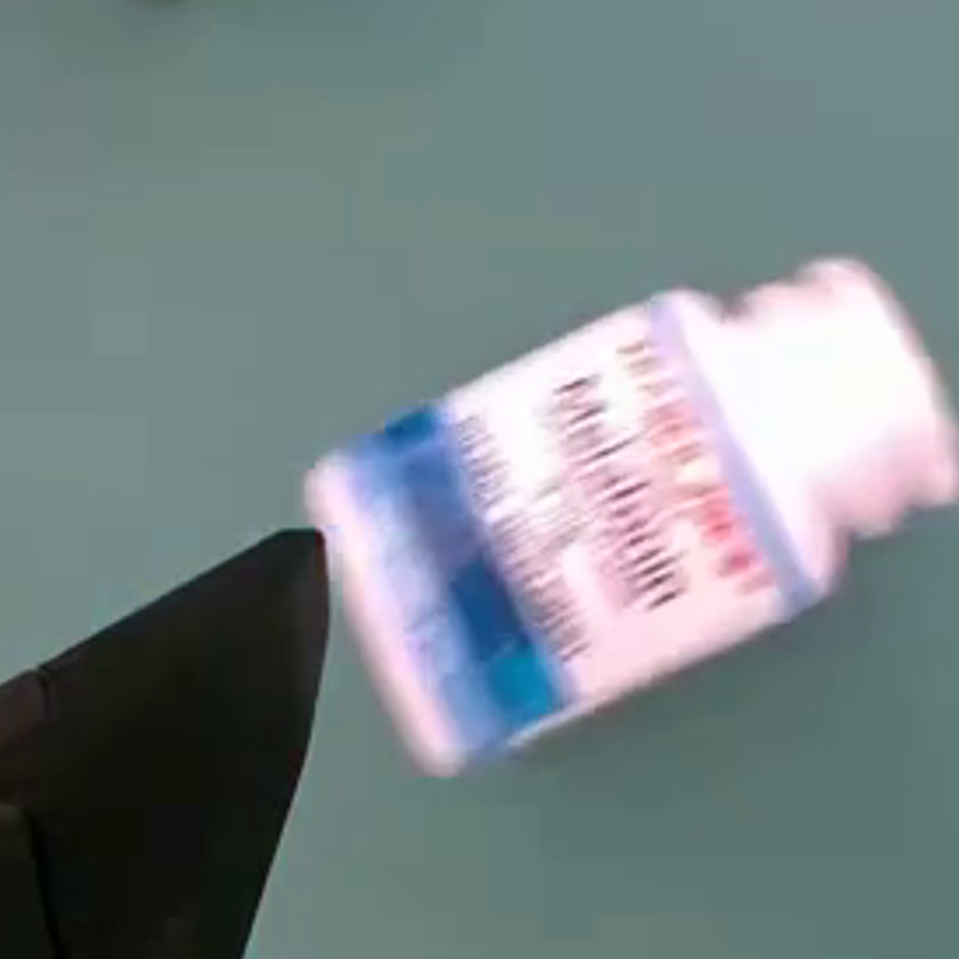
Prompt: Let me know the length of the small white-capped bottle. Roughly is fine. Write numbers in words.
Response: Nine centimetres.

Prompt: How about the small white-capped bottle, does it exceed 4 centimetres across? Write 1 for yes and 0 for no.
Response: 1

